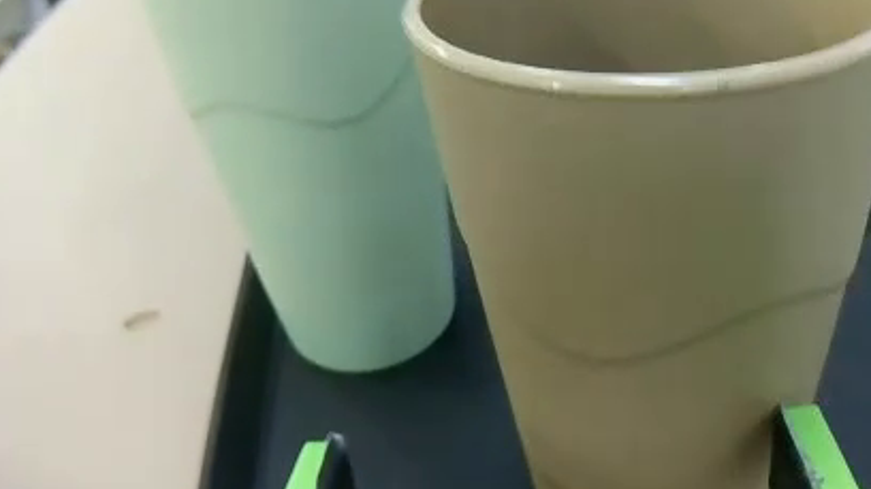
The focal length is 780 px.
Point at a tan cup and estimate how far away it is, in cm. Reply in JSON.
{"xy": [660, 92], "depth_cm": 9.2}
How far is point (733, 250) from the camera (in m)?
0.11
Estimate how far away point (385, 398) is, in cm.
25.9
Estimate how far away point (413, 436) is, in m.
0.24
